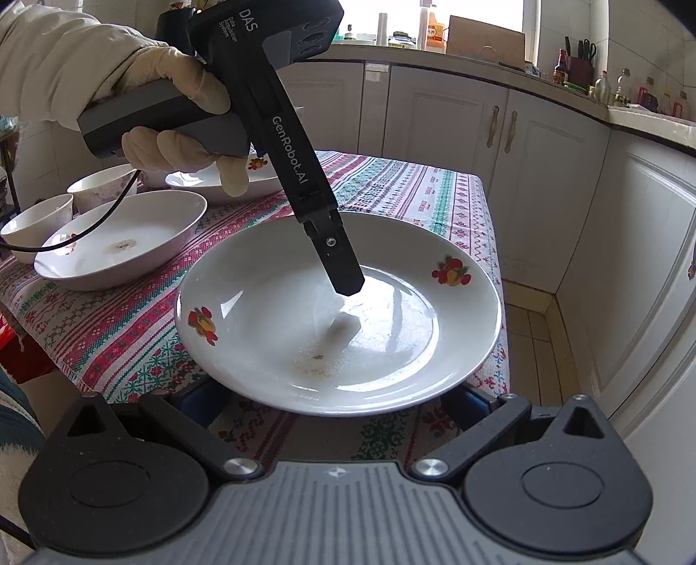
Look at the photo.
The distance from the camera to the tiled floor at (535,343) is 1001 millimeters.
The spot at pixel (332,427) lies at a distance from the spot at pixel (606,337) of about 859 millimeters.
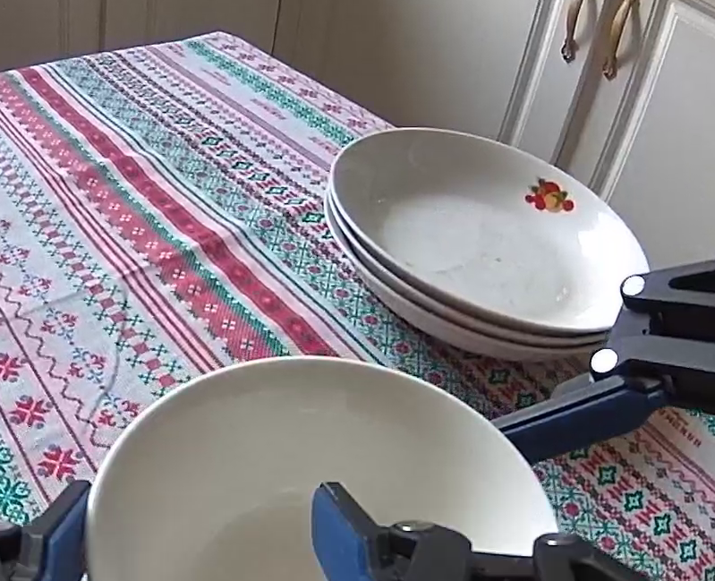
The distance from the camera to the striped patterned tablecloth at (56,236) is 329 millimeters.
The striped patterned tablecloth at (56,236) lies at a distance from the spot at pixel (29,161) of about 79 millimeters.
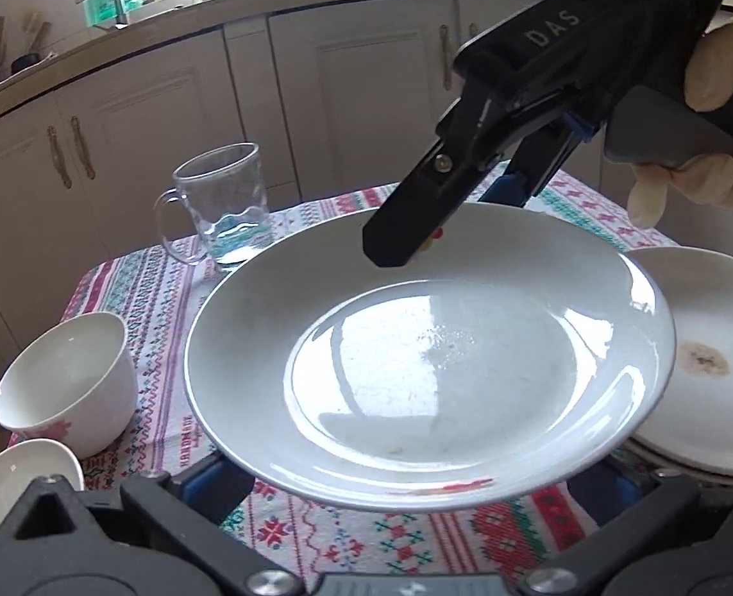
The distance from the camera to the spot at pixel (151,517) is 75 millimeters.
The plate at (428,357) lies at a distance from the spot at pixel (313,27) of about 864 millimeters.
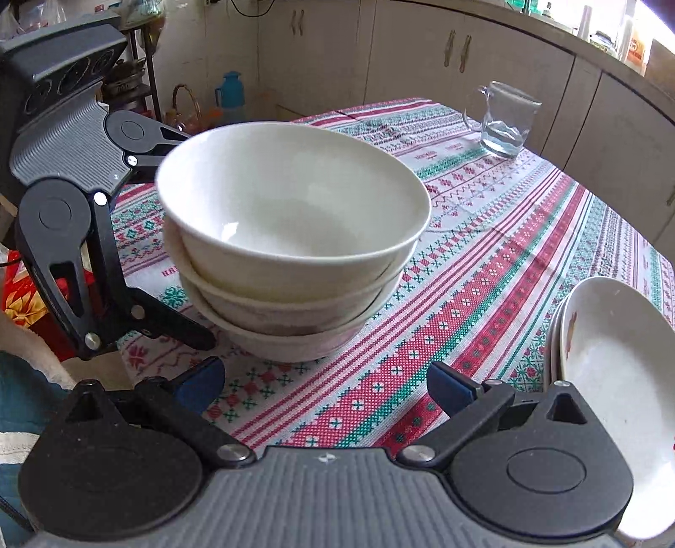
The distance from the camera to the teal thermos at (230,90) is 1333 millimeters.
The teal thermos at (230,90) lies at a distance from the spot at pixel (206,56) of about 284 millimeters.
